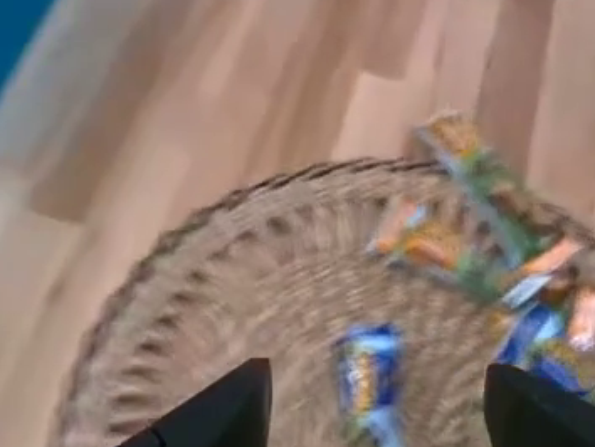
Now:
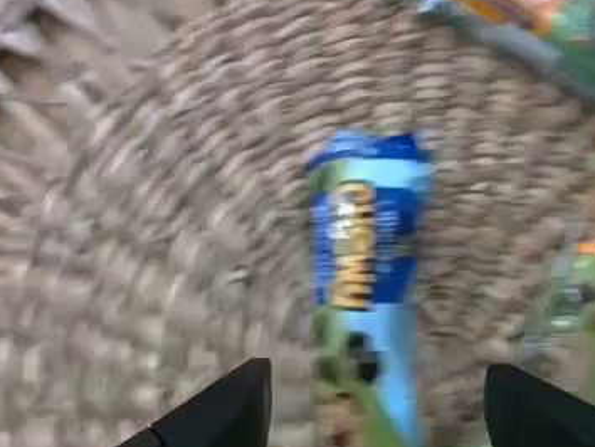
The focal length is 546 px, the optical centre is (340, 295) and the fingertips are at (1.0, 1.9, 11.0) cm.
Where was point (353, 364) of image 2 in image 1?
[368, 442]
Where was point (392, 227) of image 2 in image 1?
[384, 371]
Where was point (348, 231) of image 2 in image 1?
[361, 374]
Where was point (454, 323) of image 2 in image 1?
[420, 426]
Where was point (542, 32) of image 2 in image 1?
[450, 269]
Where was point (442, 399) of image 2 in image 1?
out of view
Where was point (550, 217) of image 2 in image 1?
[469, 363]
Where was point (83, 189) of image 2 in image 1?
[217, 361]
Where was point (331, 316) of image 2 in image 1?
[352, 422]
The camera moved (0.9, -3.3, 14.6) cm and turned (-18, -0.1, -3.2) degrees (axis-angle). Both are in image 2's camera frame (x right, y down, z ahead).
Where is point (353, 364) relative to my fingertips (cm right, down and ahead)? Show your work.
In image 1: (368, 442)
Lens distortion: small
Corrected for the turn = (368, 442) rotated by (18, 0.1, 3.2) degrees = (365, 268)
Shift in y = 268 − 364 = -96 px
Pixels from centre = 268 − 295 = -27 px
Depth = (focal length × move down − pixels from centre × move ahead) ÷ shift = (546 × (-3.3) − (-27) × 14.6) ÷ (-96) = (-1801.8 − (-394.2)) ÷ (-96) = -1407.6 ÷ (-96) = 14.7 cm
Right of the camera = (x − centre x) × depth ÷ focal length = (353 − 340) × 14.7 ÷ 546 = 0.3 cm
Down from the camera = (y − centre y) × depth ÷ focal length = (364 − 295) × 14.7 ÷ 546 = 1.9 cm
From the fingertips = (right, down, depth) − fingertips = (0.3, 1.9, 14.7) − (1.0, 1.9, 11.0) = (-0.7, 0.0, 3.7) cm
Would closing now pinch that exact spot? no
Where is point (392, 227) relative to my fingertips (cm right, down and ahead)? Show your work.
In image 1: (384, 371)
Lens distortion: small
Corrected for the turn = (384, 371) rotated by (18, 0.1, 3.2) degrees = (386, 200)
Shift in y = 200 − 227 = -27 px
Pixels from centre = 200 − 295 = -95 px
Depth = (focal length × move down − pixels from centre × move ahead) ÷ shift = (546 × (-3.3) − (-95) × 14.6) ÷ (-27) = (-1801.8 − (-1387)) ÷ (-27) = -414.8 ÷ (-27) = 15.4 cm
Right of the camera = (x − centre x) × depth ÷ focal length = (392 − 340) × 15.4 ÷ 546 = 1.5 cm
Down from the camera = (y − centre y) × depth ÷ focal length = (227 − 295) × 15.4 ÷ 546 = -1.9 cm
From the fingertips = (right, down, depth) − fingertips = (1.5, -1.9, 15.4) − (1.0, 1.9, 11.0) = (0.5, -3.8, 4.4) cm
Would closing now pinch that exact spot? no
